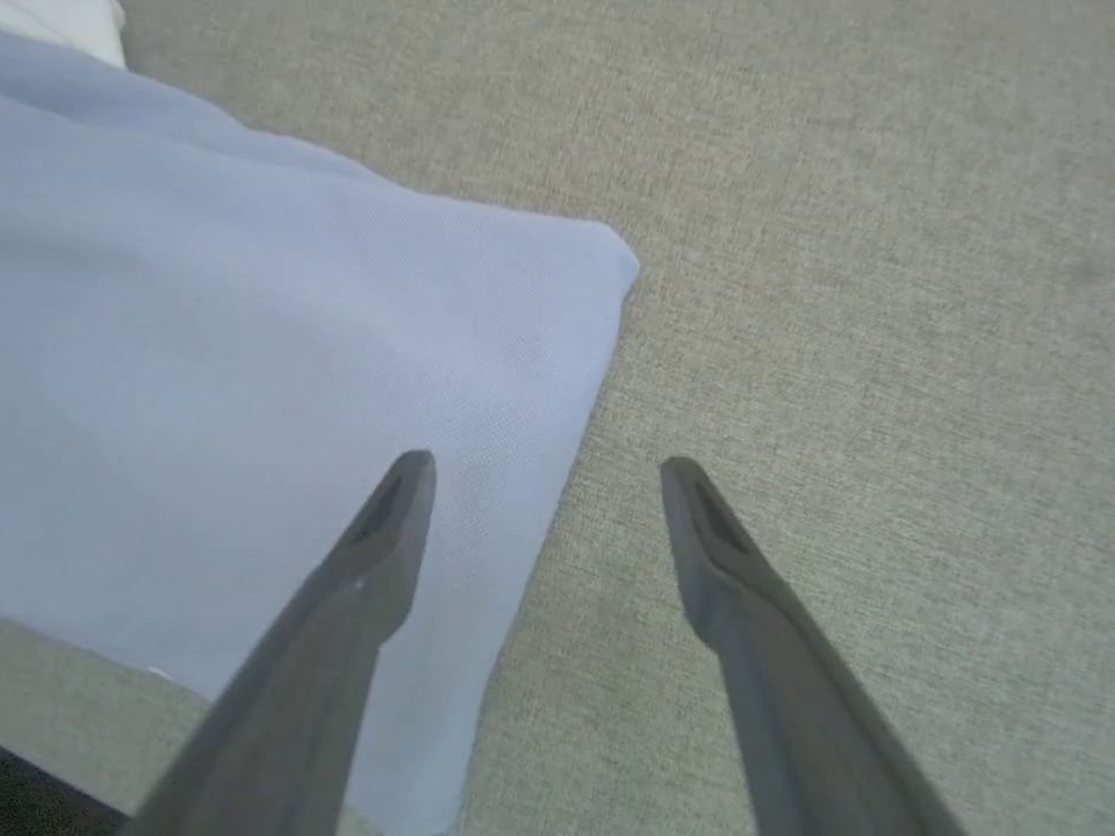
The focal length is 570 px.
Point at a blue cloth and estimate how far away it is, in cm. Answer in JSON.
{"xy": [131, 348], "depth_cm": 15.0}
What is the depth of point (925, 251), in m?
0.158
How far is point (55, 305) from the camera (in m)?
0.150
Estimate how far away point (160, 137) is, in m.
0.160
